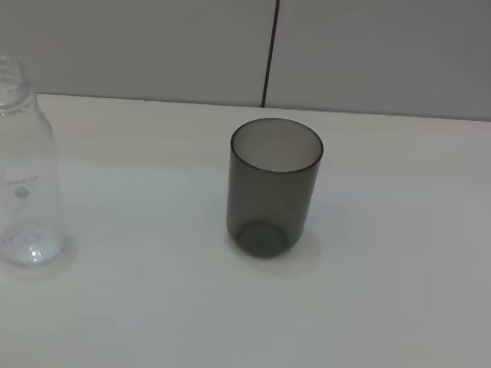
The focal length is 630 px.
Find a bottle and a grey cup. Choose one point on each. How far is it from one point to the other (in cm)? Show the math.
Bottle: pixel (17, 167), depth ≈ 44.5 cm
Grey cup: pixel (273, 186), depth ≈ 47.9 cm
Offset across the image ≈ 18.5 cm
Depth offset = 47.9 - 44.5 = 3.4 cm
Straight-line distance = √(offset across the image² + depth offset²) = √(18.5² + 3.4²) = 18.8 cm
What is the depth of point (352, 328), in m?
0.49
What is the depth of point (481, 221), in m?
0.57
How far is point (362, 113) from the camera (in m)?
0.70
